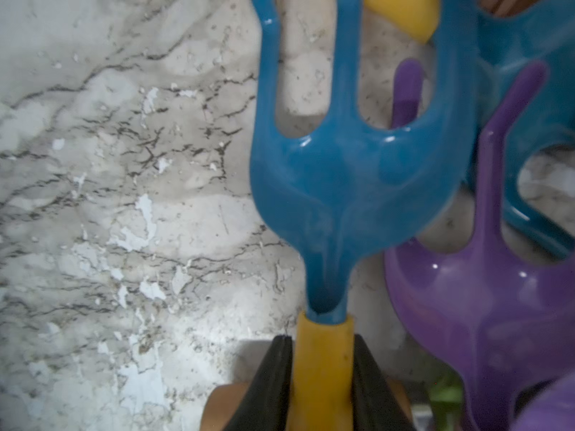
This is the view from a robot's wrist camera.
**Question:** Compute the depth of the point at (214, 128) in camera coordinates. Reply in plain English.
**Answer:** Approximately 104 mm.

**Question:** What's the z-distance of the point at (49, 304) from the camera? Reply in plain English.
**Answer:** Around 129 mm.

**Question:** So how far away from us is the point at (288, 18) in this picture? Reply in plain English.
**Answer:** Around 94 mm.

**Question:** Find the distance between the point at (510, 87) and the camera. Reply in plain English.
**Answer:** About 75 mm.

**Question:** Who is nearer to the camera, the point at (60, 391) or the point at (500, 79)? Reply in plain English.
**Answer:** the point at (500, 79)

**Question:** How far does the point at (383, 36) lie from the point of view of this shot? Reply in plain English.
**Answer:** Depth: 88 mm.

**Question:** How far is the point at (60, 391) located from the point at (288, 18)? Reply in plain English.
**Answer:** Roughly 196 mm.

